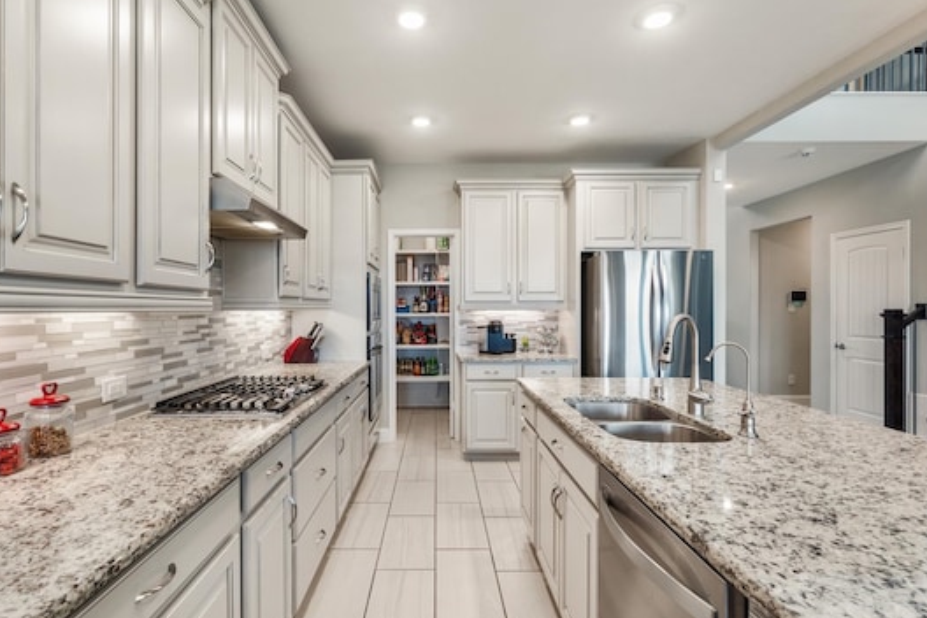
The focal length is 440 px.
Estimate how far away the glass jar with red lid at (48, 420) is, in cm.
127.6
